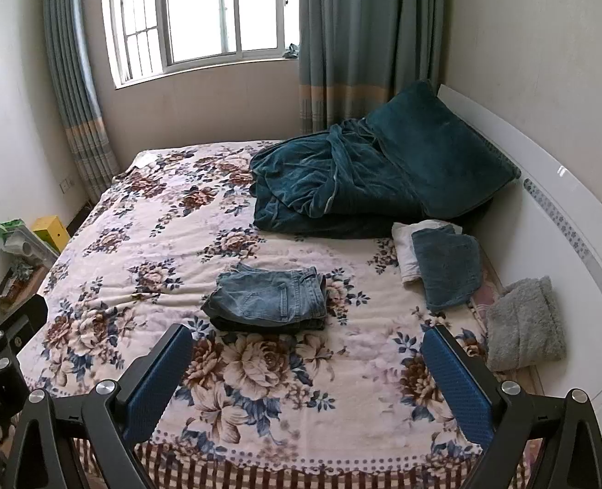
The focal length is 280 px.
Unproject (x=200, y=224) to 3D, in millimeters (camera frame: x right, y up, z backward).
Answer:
(-309, 63, -829)

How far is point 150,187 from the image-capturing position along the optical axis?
1.013 m

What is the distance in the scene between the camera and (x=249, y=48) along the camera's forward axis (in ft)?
3.865

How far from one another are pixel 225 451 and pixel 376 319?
1.340ft

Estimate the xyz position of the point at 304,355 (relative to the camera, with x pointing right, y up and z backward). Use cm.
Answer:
(0.6, -21.7, -52.7)

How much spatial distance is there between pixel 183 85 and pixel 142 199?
0.671m

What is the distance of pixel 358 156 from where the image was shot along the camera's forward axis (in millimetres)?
839

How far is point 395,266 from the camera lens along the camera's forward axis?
2.284ft

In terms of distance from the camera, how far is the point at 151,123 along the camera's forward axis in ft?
4.292

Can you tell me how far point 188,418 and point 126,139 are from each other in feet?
5.164

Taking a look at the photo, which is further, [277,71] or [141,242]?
[277,71]

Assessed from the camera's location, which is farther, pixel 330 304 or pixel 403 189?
pixel 403 189

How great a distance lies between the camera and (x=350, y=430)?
0.409 meters

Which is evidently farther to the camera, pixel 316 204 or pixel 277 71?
pixel 277 71

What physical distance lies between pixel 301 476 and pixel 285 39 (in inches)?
63.31

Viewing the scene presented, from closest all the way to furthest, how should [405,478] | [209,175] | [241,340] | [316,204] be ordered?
[405,478] < [241,340] < [316,204] < [209,175]

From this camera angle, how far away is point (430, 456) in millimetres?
353

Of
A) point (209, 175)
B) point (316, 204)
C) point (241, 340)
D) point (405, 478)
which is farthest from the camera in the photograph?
point (209, 175)

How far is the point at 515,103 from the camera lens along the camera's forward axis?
60.3cm

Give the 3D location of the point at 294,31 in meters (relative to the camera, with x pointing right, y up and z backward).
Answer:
(-0.038, 1.051, -1.103)

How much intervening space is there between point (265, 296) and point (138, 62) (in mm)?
1605

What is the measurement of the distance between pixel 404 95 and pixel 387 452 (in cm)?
104.5

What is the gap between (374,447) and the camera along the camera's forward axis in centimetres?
38.1
